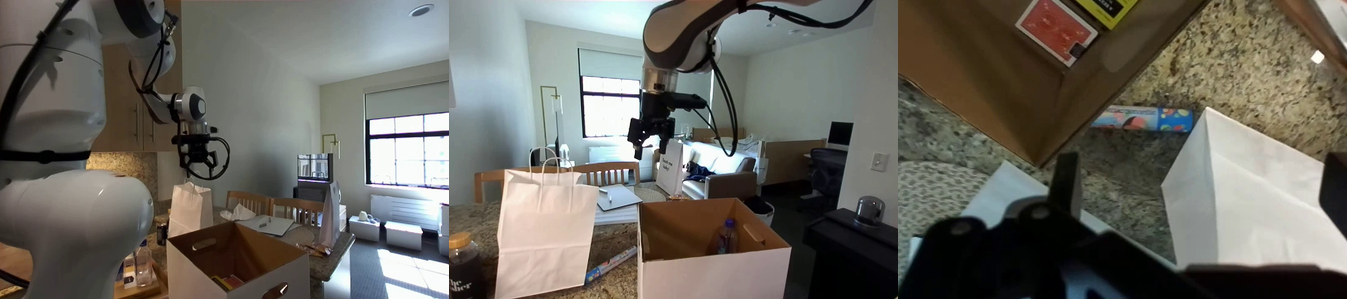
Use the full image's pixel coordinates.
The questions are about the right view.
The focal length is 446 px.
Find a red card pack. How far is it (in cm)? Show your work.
Location: (1057, 27)
Endpoints: (1042, 47), (1070, 10)
Size in the image = √((1070 − 1042)² + (47 − 10)²) = 46 px
True size ≈ 6.5 cm
Distance from the camera = focal length × true size ÷ size in the image = 446 × 6.5 ÷ 46 = 63.0 cm
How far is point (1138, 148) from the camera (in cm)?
70.4
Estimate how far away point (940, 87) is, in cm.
39.6
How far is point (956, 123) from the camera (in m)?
0.559
